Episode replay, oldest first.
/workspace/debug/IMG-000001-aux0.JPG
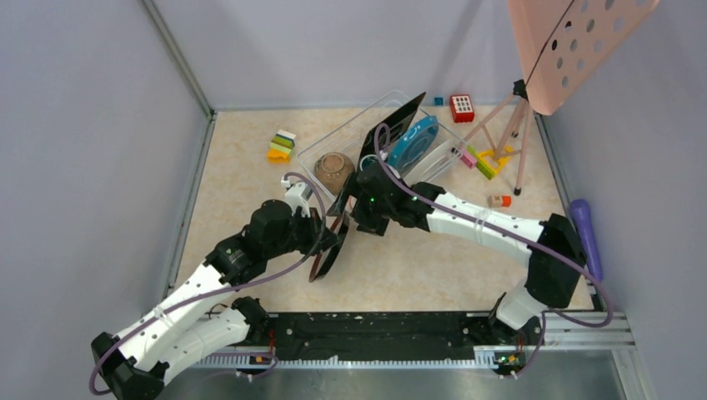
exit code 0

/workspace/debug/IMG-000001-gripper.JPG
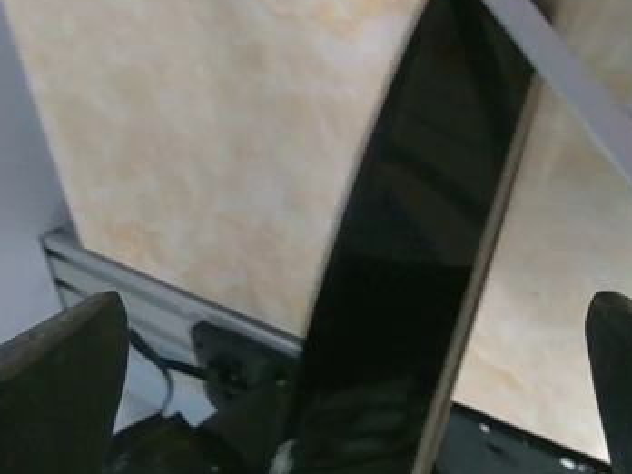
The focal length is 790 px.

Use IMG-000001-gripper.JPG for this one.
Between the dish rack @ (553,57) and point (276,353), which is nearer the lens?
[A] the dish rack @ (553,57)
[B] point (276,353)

[A]

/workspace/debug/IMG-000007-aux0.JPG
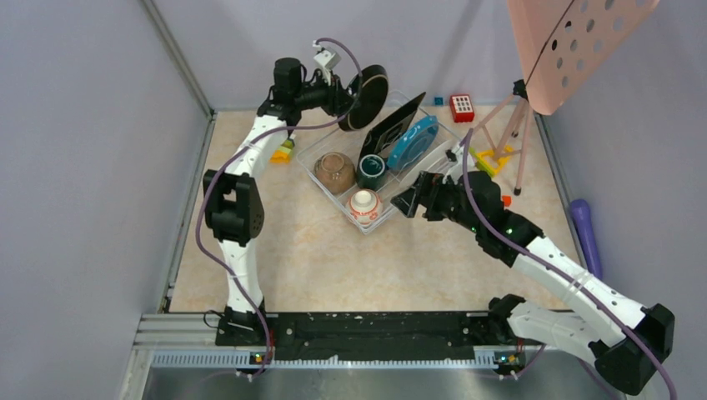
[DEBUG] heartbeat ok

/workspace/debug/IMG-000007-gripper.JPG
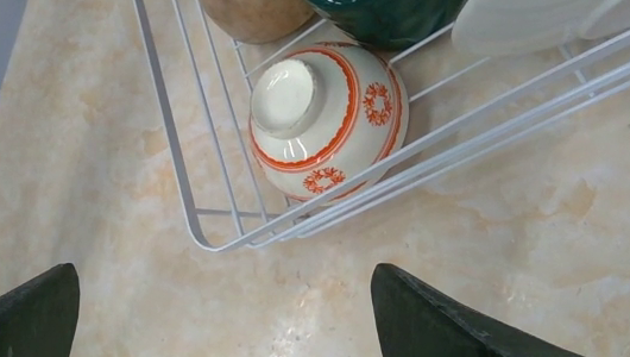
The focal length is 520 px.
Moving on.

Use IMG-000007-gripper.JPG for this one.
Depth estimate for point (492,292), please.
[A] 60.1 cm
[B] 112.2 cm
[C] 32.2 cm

[C]

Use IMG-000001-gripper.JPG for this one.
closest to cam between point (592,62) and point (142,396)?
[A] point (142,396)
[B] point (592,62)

[B]

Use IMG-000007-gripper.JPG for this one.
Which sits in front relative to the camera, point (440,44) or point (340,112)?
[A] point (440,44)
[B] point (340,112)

[B]

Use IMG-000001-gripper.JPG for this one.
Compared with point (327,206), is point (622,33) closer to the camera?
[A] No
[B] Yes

[B]

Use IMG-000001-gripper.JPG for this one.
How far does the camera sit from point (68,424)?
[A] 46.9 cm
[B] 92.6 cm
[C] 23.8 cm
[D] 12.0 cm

[D]

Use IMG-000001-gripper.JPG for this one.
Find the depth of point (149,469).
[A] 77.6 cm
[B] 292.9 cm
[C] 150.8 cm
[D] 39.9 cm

[D]

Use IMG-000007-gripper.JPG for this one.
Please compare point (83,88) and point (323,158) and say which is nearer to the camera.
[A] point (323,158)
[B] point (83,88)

[A]

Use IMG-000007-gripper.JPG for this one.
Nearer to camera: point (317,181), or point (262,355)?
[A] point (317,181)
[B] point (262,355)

[A]

